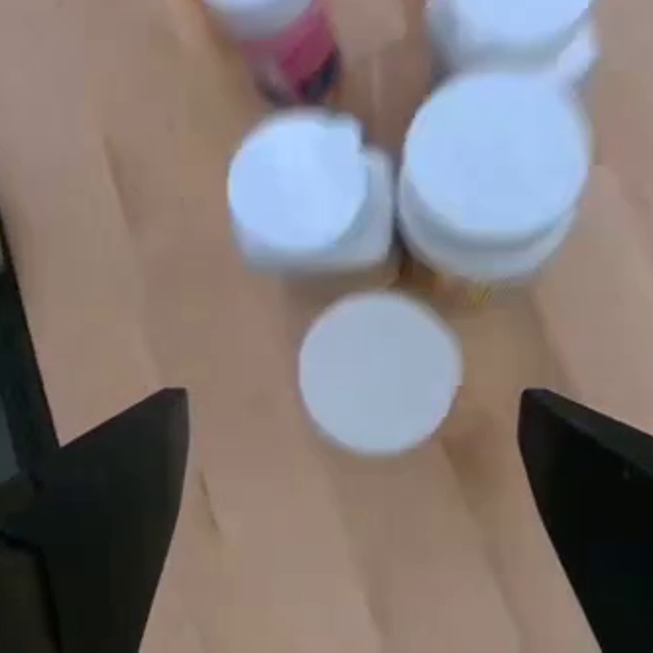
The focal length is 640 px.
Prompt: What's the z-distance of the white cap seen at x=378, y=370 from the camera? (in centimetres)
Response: around 17.8 cm

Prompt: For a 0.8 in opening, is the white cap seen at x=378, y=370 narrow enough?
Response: nope

